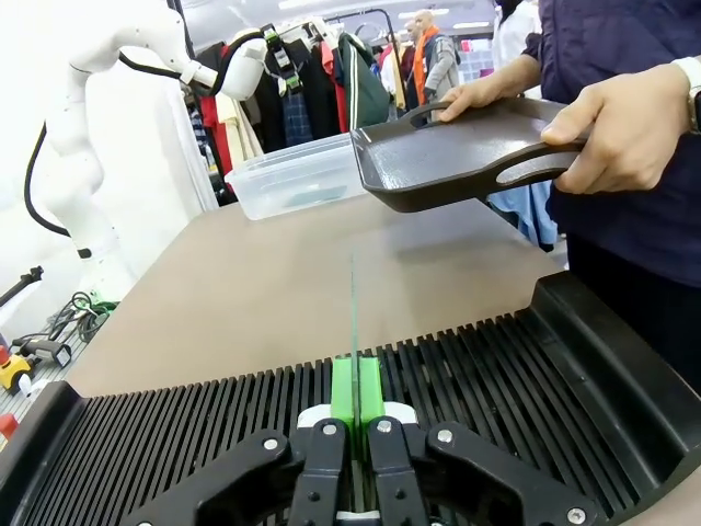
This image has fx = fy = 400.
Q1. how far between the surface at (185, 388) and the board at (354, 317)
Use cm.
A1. 16.7

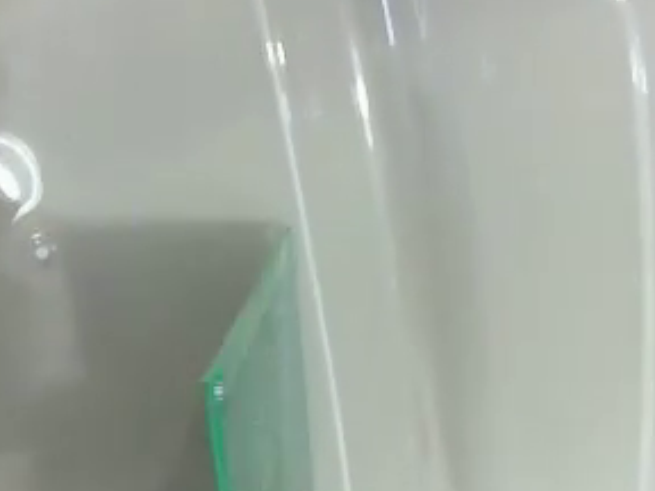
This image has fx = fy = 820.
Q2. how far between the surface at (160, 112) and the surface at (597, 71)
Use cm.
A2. 9.6

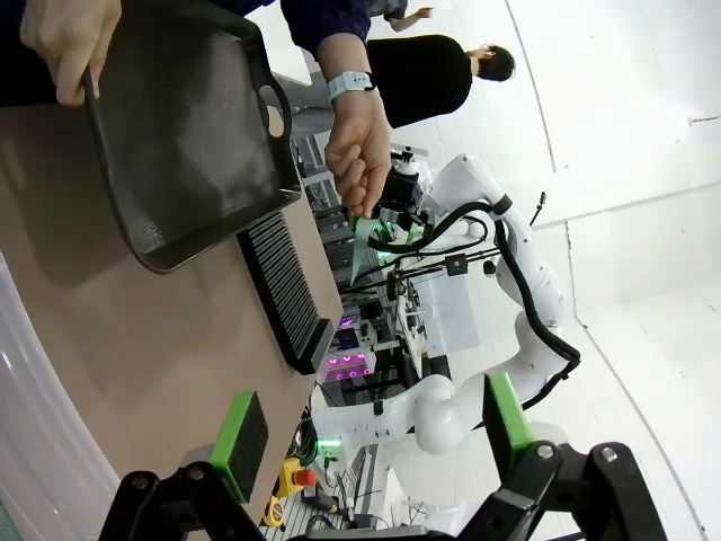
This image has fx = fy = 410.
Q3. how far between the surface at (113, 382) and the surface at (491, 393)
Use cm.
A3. 36.2

